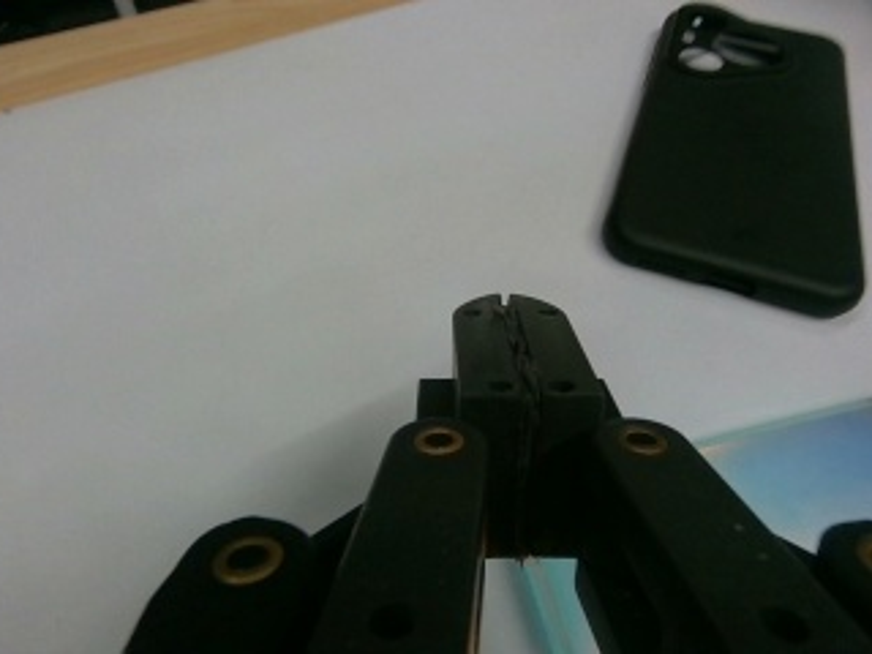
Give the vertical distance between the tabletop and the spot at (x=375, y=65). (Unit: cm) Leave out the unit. 0.0
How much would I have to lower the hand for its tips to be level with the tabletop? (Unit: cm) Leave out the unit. 3.9
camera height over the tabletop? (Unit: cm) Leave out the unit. 13.4
